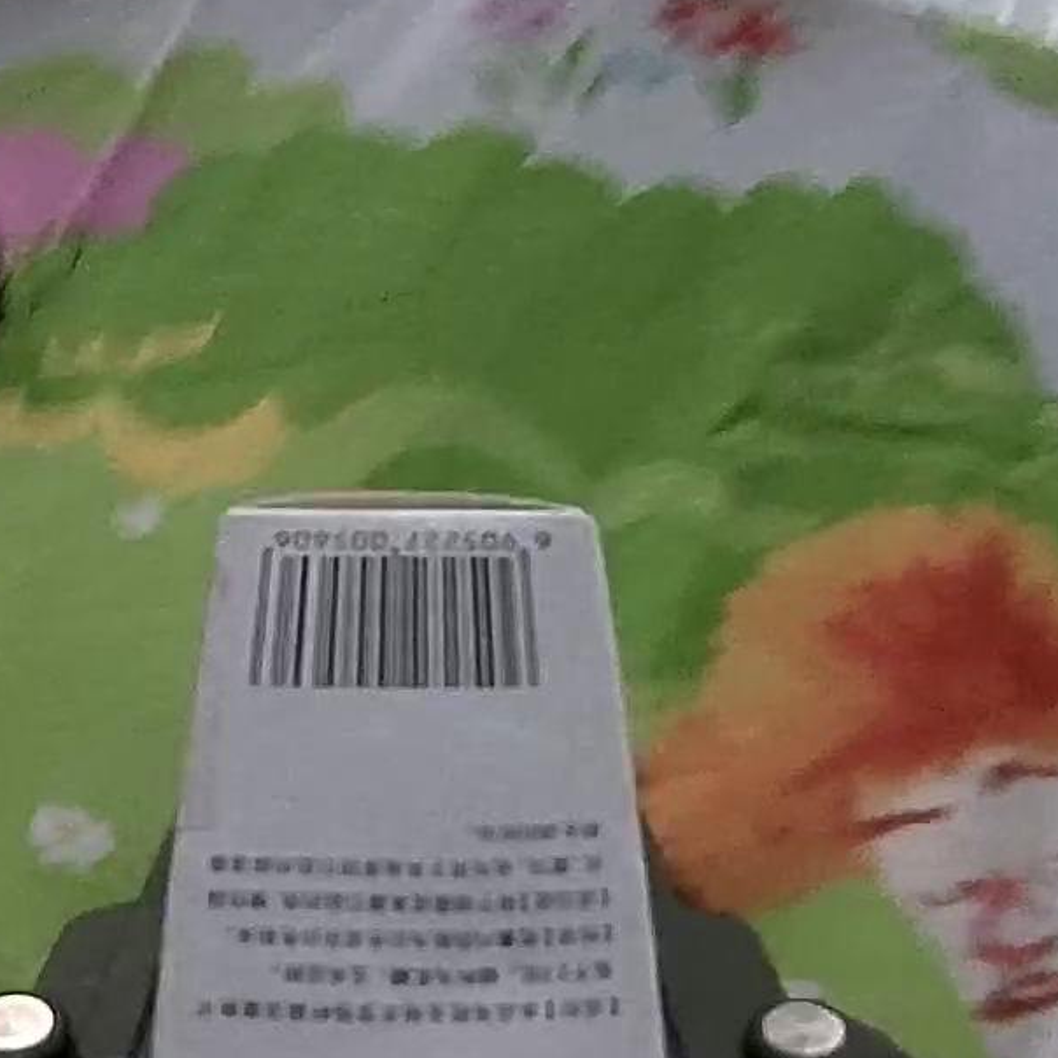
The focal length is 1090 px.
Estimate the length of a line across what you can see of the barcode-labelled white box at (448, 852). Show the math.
True span ≈ 3.9 cm
Endpoints: (174, 852), (641, 852)
Span in pixels = 641 - 174 = 467 px
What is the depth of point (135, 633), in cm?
17.7
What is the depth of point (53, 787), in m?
0.155
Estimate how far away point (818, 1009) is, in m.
0.079
